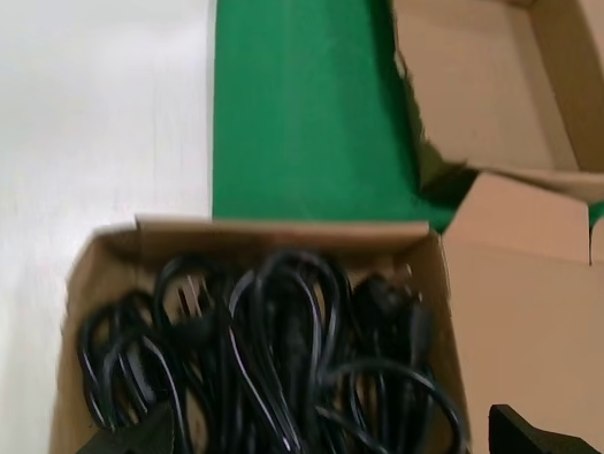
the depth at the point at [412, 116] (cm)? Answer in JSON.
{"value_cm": 35.8}

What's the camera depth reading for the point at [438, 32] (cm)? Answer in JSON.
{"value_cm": 43.6}

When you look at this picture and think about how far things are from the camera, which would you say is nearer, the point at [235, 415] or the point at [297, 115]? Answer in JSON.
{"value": "point at [235, 415]"}

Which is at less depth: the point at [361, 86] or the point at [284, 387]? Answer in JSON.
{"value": "point at [284, 387]"}

